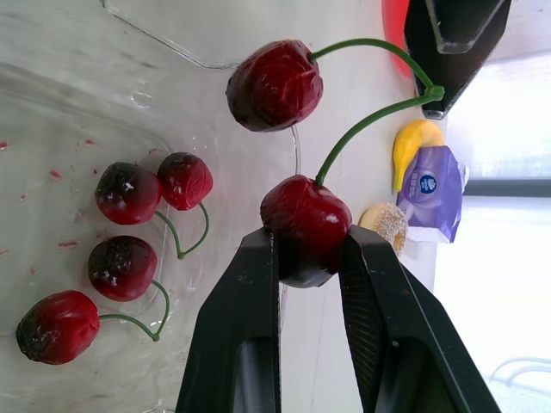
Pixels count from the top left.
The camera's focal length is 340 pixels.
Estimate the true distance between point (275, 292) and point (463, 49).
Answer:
0.068 m.
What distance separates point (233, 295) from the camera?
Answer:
0.067 m.
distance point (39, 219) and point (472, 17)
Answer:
0.173 m.
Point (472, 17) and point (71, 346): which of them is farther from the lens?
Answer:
Point (71, 346).
